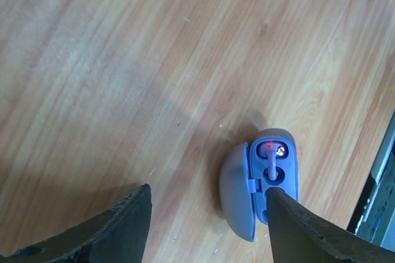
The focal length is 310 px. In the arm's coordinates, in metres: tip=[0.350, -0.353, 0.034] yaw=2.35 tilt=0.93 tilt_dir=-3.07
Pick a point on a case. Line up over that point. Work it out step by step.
Case: pixel (259, 186)
Going straight down, the gripper lands at: (178, 180)
Offset right in the picture ≈ 0.038 m
Offset up in the picture ≈ -0.005 m
Picture right, in the arm's axes = (cos(yaw), sin(yaw)) = (cos(2.35), sin(2.35)) = (-0.703, 0.711)
Picture up, in the arm's axes = (-sin(yaw), cos(yaw)) = (-0.711, -0.703)
Move = offset right × picture right + offset up × picture up = 0.038 × (-0.703, 0.711) + (-0.005) × (-0.711, -0.703) = (-0.023, 0.031) m
Goal = tip + move = (0.350, -0.353) + (-0.023, 0.031) = (0.327, -0.322) m
Length of the move = √((-0.023)² + 0.031²) = 0.039 m
Lined up before moving (within 0.02 m)? 0.039 ≥ 0.02, so no
